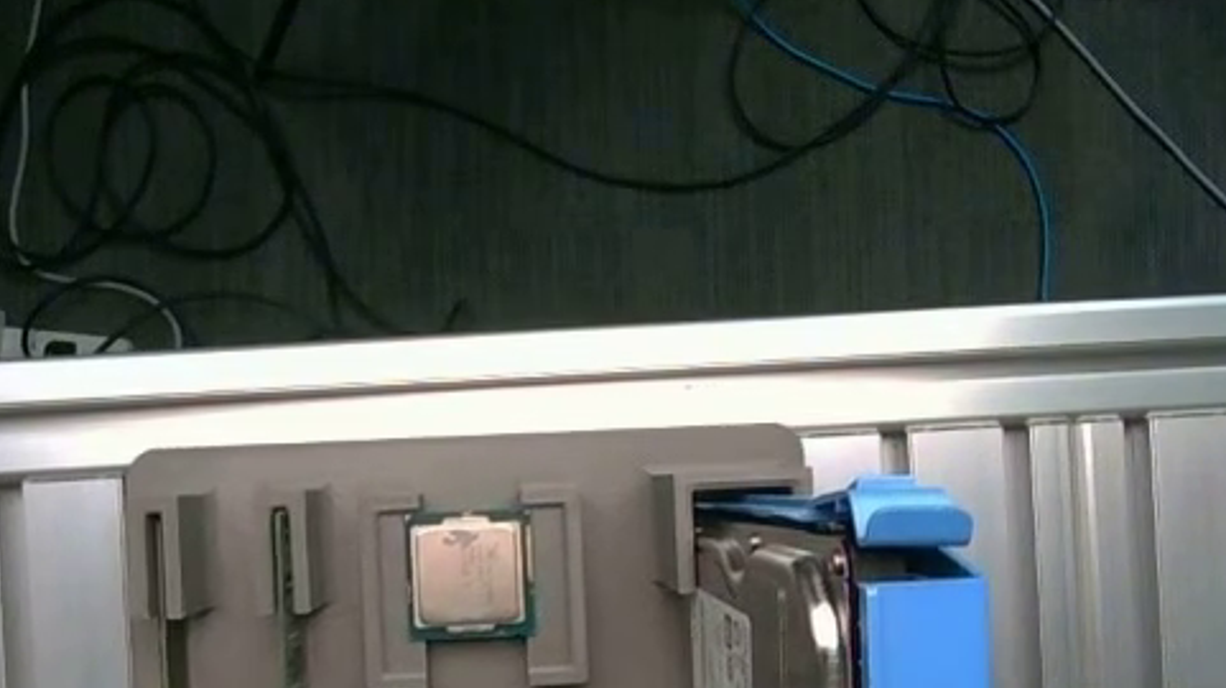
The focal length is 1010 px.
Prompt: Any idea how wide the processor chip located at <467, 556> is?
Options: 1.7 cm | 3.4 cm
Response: 3.4 cm

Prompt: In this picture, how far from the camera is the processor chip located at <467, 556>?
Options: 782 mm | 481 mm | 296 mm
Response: 296 mm

